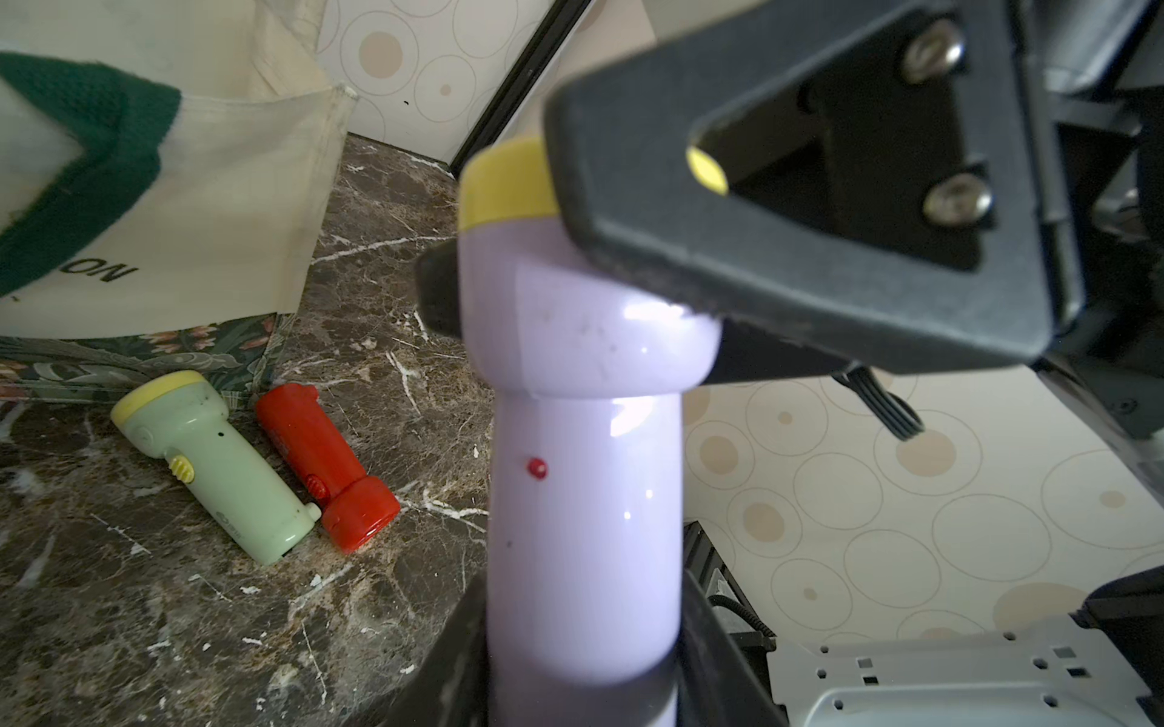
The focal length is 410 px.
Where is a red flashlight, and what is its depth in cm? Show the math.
Location: (357, 501)
Edge pixels: (270, 391), (374, 533)
Apparent size = √((374 - 270)² + (533 - 391)²) = 176 px
True size ≈ 12.1 cm
Depth = focal length × true size / apparent size = 410 × 12.1 / 176 = 28.2 cm
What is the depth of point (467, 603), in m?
0.081
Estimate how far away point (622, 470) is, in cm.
6.2
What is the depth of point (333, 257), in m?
0.431
